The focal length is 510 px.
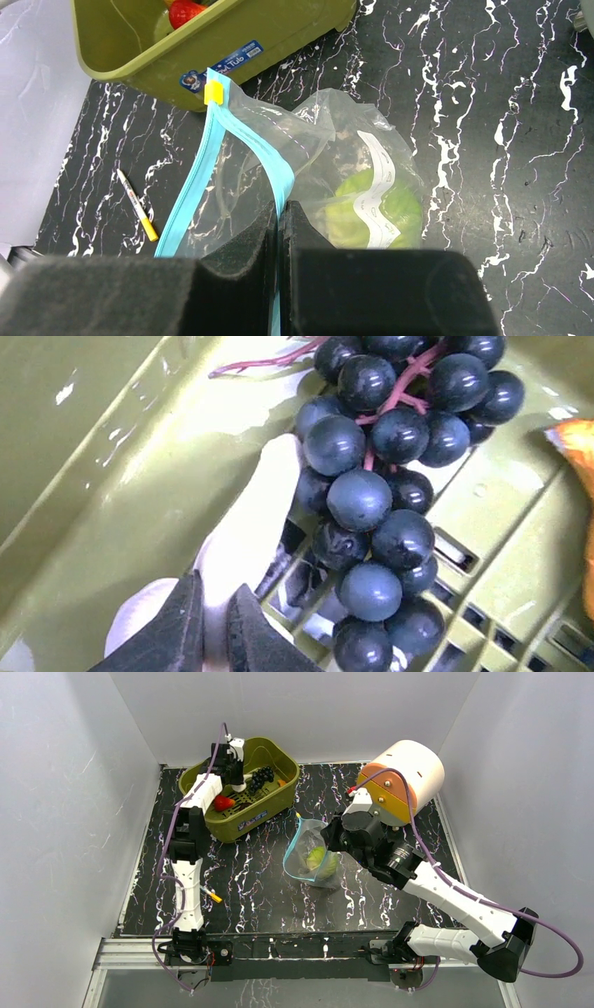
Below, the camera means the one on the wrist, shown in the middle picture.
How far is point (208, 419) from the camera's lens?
0.652ft

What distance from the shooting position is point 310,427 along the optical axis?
17.2cm

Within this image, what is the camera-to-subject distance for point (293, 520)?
20.1 cm

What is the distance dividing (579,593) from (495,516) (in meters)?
0.046

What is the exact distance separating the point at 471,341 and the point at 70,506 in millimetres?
146

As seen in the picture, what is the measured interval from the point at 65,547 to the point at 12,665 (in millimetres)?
52

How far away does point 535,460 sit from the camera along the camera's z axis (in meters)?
0.216

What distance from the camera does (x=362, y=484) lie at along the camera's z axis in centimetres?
16.0

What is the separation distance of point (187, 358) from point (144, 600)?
0.302 feet

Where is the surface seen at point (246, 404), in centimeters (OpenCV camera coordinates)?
(-2.1, -3.9, 20.1)

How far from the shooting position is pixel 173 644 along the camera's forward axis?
9.2 centimetres

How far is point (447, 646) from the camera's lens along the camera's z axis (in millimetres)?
209

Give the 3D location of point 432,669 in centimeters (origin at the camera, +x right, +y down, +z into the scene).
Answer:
(5.3, 6.6, 20.7)

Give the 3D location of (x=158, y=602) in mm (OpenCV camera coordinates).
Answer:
(-41, 29, 144)

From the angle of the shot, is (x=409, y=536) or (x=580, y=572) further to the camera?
(x=580, y=572)

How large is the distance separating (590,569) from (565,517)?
23 mm

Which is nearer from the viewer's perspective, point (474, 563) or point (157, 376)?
point (157, 376)

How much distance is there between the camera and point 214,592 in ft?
0.431

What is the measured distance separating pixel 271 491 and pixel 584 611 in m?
0.144

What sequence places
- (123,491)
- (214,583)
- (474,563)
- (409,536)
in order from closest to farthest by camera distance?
(214,583) < (409,536) < (123,491) < (474,563)

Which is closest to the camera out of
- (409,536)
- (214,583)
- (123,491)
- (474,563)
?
(214,583)

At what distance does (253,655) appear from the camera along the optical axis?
0.089m
